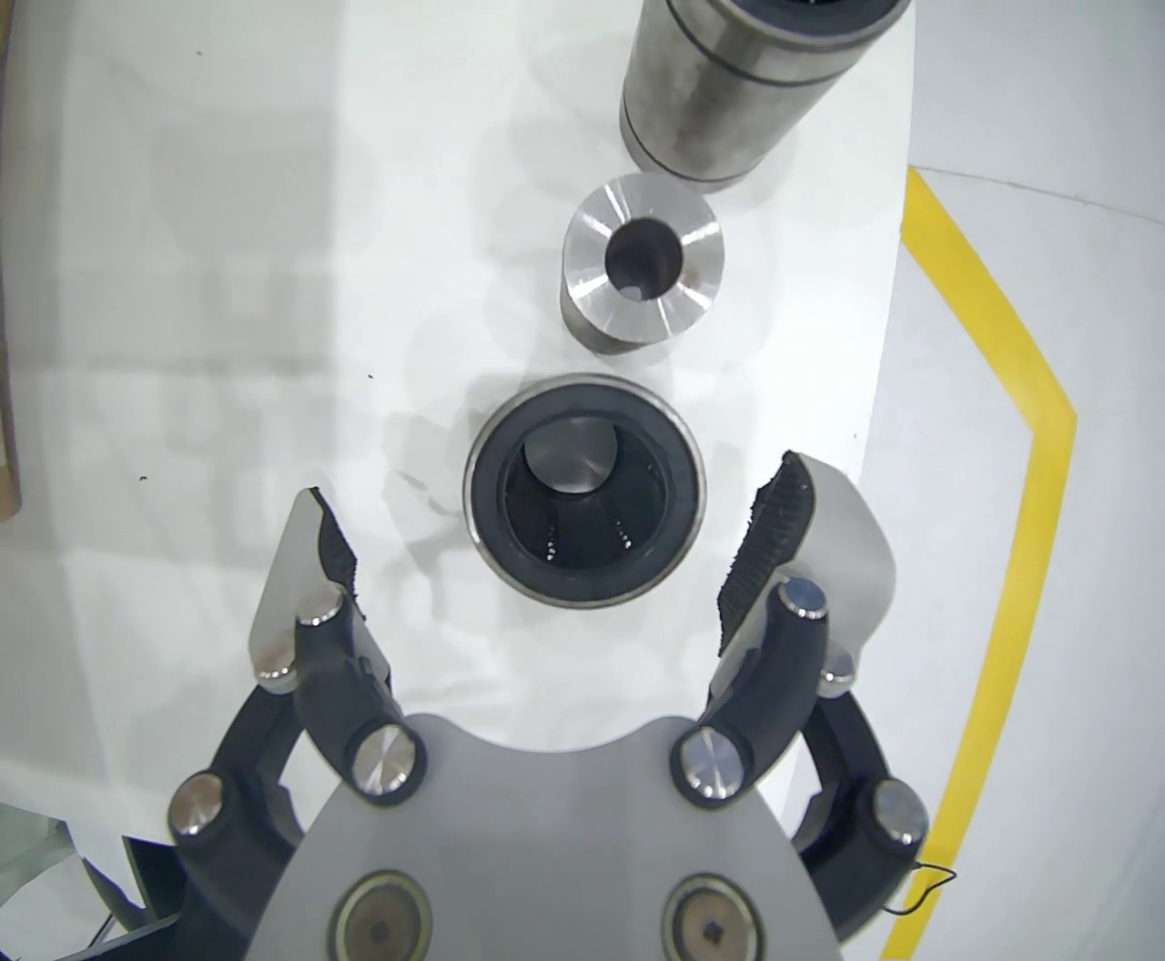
- depth reading for the small bored bushing @ [642, 262]: 10.9 cm
- gripper opening for the small bored bushing @ [642, 262]: 3.8 cm
- the large sleeve @ [727, 83] distance from lens: 8.6 cm
